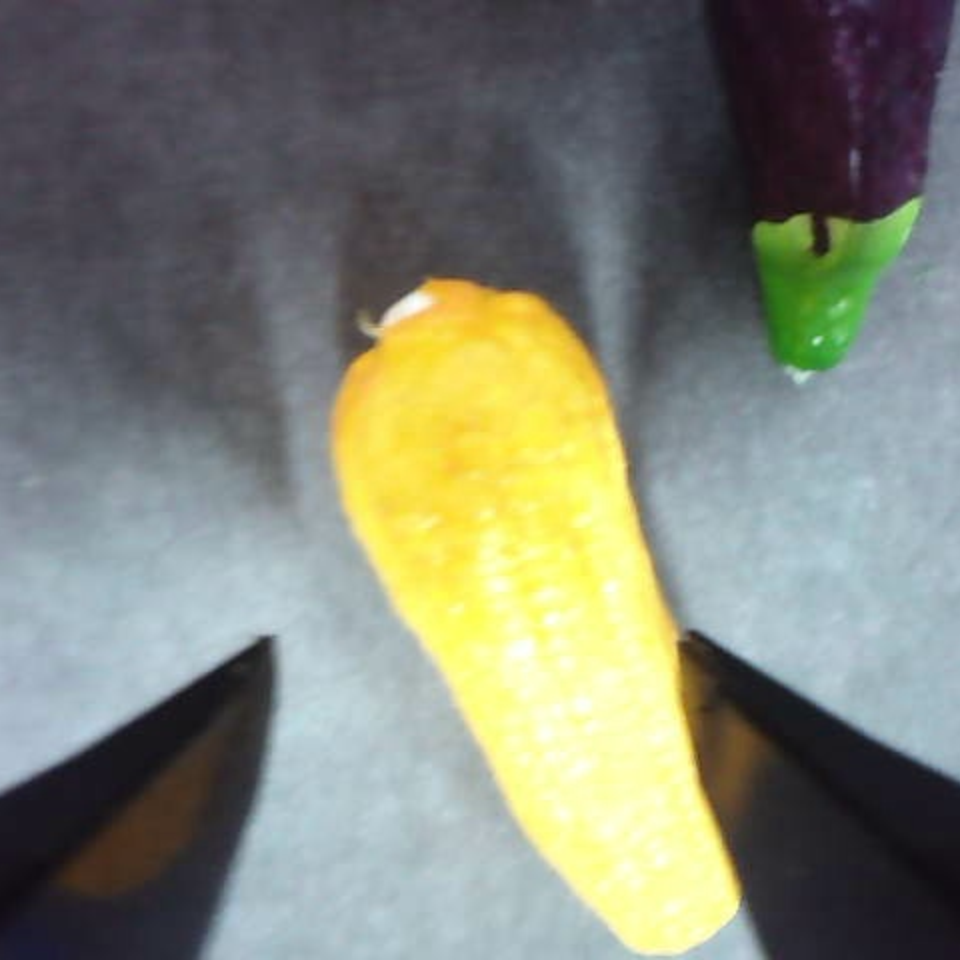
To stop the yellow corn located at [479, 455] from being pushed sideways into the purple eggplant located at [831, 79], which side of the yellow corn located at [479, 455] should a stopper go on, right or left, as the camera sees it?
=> right
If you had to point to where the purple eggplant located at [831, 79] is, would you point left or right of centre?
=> right
